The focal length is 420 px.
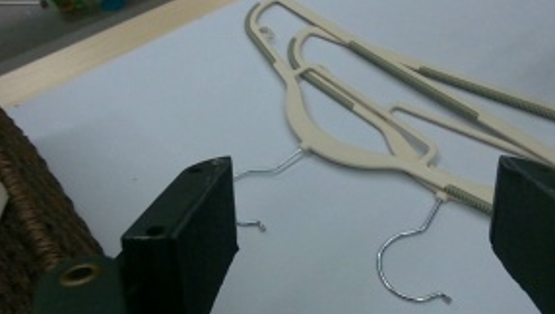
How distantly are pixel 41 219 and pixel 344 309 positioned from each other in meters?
0.165

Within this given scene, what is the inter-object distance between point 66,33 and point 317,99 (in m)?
1.734

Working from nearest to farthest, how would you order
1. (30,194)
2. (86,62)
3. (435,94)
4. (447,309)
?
(30,194) < (447,309) < (435,94) < (86,62)

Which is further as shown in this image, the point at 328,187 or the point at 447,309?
the point at 328,187

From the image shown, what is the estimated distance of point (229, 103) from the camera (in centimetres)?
39.0

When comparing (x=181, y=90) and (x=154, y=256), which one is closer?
(x=154, y=256)

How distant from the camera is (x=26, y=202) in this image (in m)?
0.179

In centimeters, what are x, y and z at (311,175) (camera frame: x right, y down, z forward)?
(2.7, 1.4, 32.2)

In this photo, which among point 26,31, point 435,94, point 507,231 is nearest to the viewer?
point 507,231

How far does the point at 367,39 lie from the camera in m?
0.424

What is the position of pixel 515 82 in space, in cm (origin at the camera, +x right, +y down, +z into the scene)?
(21.5, -6.8, 35.7)

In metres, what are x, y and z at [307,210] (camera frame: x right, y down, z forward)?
(0.022, 0.038, 0.302)

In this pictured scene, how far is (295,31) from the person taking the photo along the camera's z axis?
44.9 centimetres

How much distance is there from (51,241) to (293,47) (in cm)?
31.1

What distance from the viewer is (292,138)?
35.0cm

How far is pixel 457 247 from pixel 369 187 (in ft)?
0.245

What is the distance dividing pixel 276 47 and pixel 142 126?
153 millimetres

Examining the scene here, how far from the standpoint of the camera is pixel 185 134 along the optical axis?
1.221 feet

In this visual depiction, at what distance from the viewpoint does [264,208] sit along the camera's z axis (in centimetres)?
30.9

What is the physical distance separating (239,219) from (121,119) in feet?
0.539

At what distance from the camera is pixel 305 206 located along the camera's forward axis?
30.4 centimetres

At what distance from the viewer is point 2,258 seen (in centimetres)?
30.2

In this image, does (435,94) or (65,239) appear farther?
(435,94)
